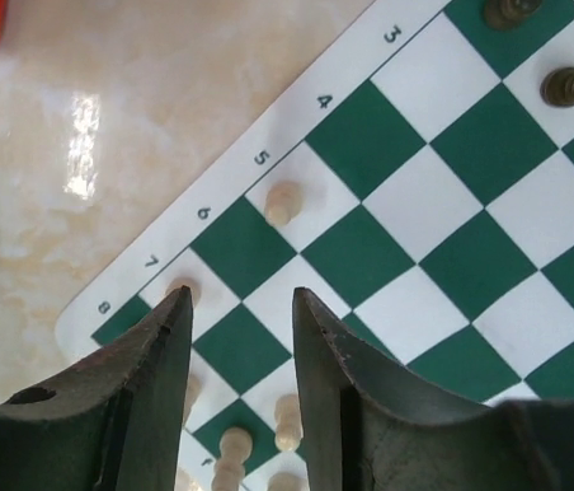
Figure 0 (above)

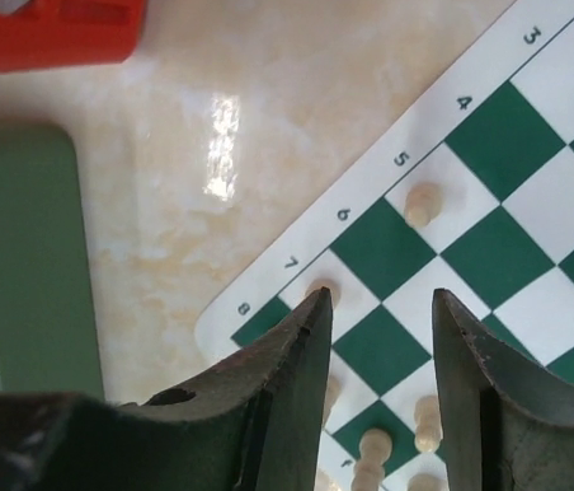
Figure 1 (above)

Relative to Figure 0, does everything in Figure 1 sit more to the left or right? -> right
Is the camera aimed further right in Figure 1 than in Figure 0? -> no
